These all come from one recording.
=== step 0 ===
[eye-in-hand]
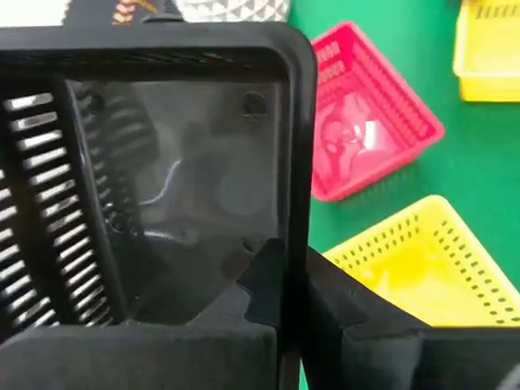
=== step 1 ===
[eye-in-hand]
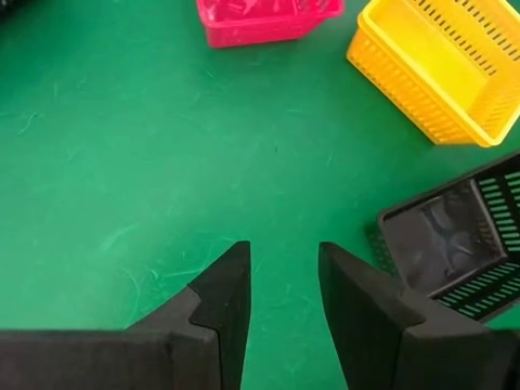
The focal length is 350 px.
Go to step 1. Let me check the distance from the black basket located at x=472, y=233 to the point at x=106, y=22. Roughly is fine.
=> 39 centimeters.
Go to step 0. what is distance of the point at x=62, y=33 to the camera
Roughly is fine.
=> 7 centimeters.
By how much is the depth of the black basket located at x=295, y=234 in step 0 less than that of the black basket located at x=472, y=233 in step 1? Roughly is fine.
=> 27 centimeters.
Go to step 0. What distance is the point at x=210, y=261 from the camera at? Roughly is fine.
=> 16 centimeters.
